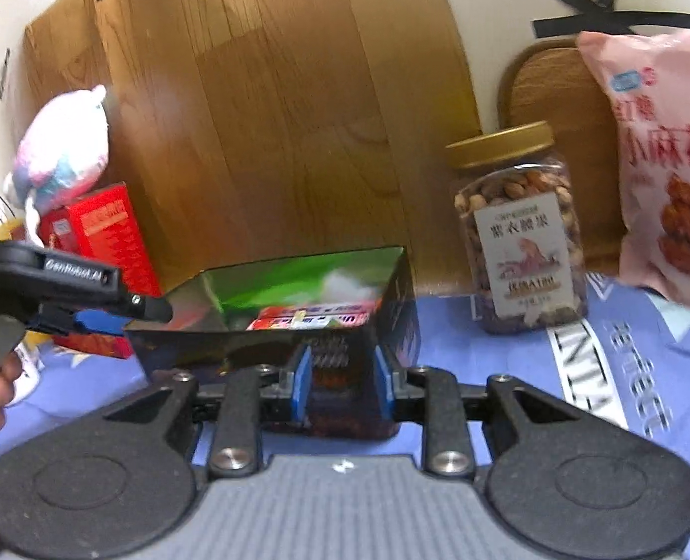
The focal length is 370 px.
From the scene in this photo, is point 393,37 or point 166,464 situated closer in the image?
point 166,464

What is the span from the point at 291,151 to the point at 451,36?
0.174m

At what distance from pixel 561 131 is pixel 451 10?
0.426 ft

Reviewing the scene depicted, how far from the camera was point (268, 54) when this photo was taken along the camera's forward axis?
28.2cm

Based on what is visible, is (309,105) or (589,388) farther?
(309,105)

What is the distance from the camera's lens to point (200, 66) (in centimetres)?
30.7

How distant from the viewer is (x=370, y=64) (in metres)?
0.263

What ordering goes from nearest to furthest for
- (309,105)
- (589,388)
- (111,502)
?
(111,502) < (589,388) < (309,105)

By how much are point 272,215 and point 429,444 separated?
1.054ft

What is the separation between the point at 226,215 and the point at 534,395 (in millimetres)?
356

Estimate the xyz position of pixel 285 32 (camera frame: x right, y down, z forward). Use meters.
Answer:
(-0.052, -0.215, 0.267)

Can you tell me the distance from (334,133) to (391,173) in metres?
0.060

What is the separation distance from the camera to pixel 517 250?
21.0 cm

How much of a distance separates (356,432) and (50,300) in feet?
0.603

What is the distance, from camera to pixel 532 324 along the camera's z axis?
22.4 centimetres

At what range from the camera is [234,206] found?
36.7 cm

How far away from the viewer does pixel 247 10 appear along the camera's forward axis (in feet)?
0.869

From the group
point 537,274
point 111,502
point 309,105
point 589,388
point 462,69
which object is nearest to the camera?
point 111,502

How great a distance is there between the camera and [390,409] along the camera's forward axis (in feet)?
0.308

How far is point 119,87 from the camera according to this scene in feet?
1.152

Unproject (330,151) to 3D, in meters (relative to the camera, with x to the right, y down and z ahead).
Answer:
(-0.013, -0.113, 0.311)

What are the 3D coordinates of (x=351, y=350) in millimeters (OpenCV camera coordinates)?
(3, 31, 161)

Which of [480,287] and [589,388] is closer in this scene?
[589,388]
